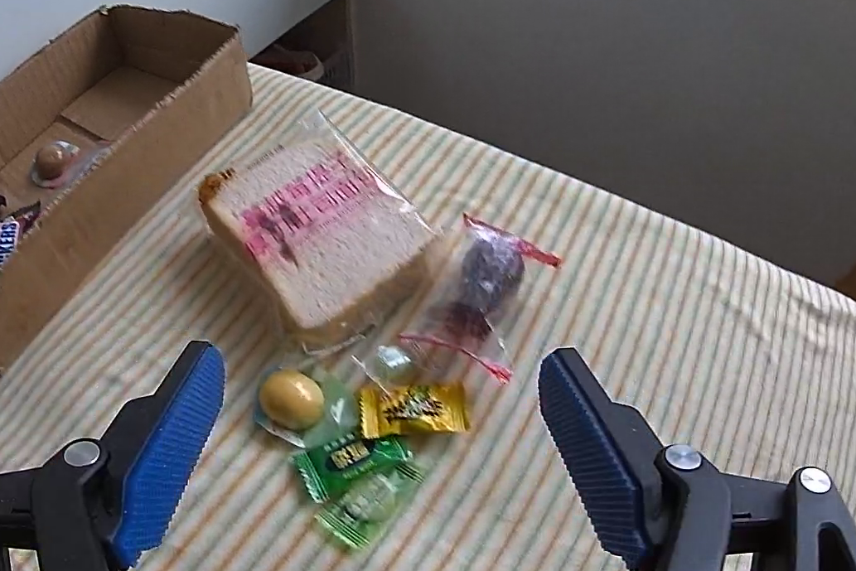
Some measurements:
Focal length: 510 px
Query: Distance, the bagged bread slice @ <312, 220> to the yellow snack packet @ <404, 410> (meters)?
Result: 0.098m
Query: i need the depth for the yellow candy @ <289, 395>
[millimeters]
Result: 210mm
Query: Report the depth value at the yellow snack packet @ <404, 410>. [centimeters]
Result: 21.0cm
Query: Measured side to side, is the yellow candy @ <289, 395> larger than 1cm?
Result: yes
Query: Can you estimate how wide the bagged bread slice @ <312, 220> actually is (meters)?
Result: 0.077m
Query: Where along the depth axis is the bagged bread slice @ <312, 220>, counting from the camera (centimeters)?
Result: 24.2cm
